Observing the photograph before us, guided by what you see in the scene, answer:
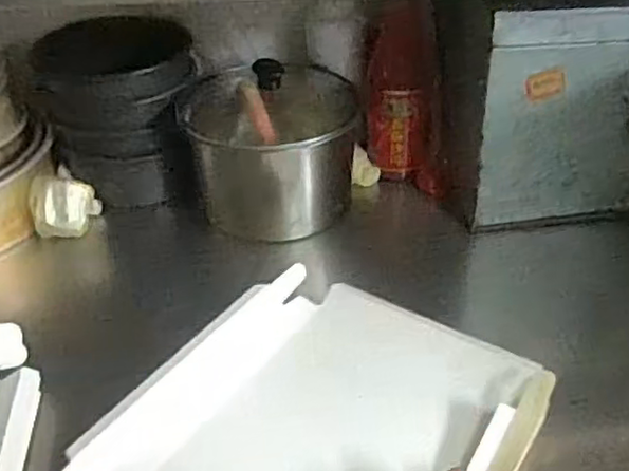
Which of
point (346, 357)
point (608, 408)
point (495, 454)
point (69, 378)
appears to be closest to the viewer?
point (495, 454)

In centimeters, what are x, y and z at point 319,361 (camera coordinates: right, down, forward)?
(0.7, 11.0, 62.3)

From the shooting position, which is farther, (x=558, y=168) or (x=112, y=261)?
(x=112, y=261)

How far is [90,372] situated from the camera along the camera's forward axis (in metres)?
0.824

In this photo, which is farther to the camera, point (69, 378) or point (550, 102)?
point (69, 378)

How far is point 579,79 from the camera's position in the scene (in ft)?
2.144

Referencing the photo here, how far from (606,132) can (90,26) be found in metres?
0.547

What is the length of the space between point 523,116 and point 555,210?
0.447 feet

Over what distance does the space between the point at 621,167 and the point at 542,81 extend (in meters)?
0.149

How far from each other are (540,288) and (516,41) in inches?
11.42

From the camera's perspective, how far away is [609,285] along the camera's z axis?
758 mm

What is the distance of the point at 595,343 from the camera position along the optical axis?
0.748 meters

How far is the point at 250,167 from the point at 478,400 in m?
0.338

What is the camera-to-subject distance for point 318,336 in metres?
0.639

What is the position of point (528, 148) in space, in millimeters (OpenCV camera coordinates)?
(220, -90, 698)

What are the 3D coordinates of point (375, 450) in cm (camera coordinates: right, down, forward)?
(4.9, 16.6, 54.8)

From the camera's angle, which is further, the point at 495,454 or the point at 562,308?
the point at 562,308

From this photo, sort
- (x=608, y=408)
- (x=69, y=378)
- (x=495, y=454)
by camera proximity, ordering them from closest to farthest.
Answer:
(x=495, y=454) → (x=608, y=408) → (x=69, y=378)

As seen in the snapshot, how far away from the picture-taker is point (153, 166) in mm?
812

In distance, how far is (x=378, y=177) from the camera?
2.749 feet

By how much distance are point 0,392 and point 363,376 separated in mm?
287

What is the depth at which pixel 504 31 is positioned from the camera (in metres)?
0.620

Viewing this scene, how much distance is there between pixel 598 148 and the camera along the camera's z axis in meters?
0.704
